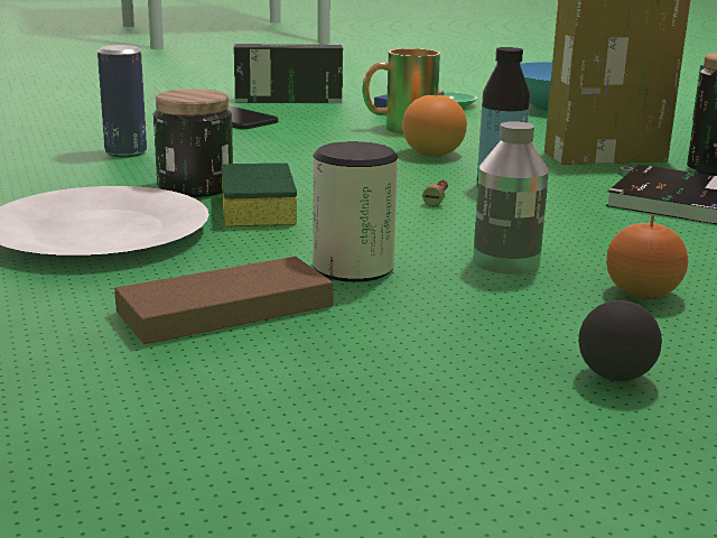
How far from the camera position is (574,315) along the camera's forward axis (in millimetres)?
791

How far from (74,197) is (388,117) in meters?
0.525

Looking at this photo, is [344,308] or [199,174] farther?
[199,174]

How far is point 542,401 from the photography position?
25.76 inches

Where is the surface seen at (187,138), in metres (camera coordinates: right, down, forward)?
(-0.184, -0.141, 1.044)

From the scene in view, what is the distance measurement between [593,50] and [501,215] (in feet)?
1.419

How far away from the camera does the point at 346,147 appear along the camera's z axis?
0.850 metres

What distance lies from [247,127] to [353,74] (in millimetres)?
497

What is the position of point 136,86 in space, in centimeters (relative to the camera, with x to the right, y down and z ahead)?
(-27.7, -22.6, 120.3)

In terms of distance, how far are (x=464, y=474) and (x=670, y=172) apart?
27.56 inches

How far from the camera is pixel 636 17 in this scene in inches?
46.72

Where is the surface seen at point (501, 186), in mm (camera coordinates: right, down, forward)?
(125, -72, 849)

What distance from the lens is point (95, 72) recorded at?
1794 millimetres

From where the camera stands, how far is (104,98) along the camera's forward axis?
1203 millimetres

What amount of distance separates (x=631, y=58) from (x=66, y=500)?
0.922m

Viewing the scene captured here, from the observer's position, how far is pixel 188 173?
105.8 centimetres

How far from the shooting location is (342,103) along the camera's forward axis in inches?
61.92

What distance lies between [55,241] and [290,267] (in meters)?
0.252

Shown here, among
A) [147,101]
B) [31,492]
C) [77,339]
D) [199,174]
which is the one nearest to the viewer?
[31,492]

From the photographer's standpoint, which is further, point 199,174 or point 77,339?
point 199,174

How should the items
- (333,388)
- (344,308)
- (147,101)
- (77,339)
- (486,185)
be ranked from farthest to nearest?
1. (147,101)
2. (486,185)
3. (344,308)
4. (77,339)
5. (333,388)

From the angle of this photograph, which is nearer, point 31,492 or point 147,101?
point 31,492

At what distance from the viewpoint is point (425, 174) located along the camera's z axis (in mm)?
1184
